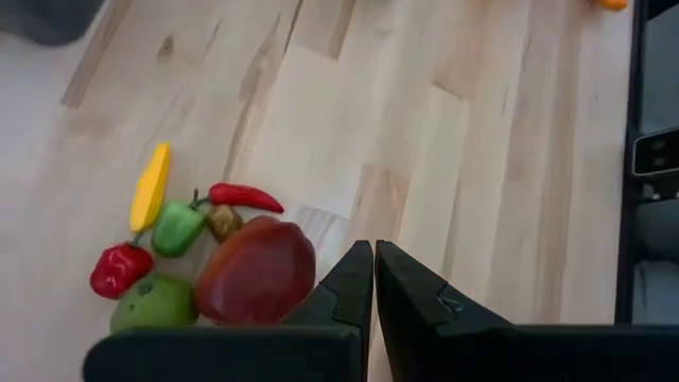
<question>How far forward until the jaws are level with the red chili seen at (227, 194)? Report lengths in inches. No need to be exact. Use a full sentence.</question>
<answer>Measured along the approach axis, the fingertips are short of the red chili seen at (227, 194) by 5 inches.</answer>
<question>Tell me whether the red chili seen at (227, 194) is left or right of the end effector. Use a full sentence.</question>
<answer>To bring the tool in line with the red chili seen at (227, 194), nudge it left.</answer>
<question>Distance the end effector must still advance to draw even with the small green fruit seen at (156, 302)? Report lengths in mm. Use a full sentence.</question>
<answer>The forward offset of the small green fruit seen at (156, 302) from the gripper's fingertips along the gripper's axis is 62 millimeters.</answer>
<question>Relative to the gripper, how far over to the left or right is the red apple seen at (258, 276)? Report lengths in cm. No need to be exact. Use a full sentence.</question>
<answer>I need to move sideways to line up with the red apple seen at (258, 276), and the move is 6 centimeters to the left.</answer>
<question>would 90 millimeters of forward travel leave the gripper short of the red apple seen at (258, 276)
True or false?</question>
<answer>false</answer>
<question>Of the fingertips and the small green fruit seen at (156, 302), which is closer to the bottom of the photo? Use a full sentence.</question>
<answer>The small green fruit seen at (156, 302) is closer to the bottom edge than the fingertips.</answer>
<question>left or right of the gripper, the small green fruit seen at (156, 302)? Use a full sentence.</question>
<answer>For alignment with the small green fruit seen at (156, 302), the direction of travel is left.</answer>
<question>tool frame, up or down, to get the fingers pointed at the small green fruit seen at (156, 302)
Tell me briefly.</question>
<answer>Go down.</answer>
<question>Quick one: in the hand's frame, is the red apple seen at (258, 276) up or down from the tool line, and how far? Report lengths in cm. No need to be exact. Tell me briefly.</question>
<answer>Go 5 centimeters down.</answer>
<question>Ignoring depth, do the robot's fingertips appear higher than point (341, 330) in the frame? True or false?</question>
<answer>True.</answer>
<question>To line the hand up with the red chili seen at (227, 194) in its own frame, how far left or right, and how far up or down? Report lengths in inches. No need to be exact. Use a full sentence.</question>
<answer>Move the gripper 4 inches to the left and 1 inch down.</answer>
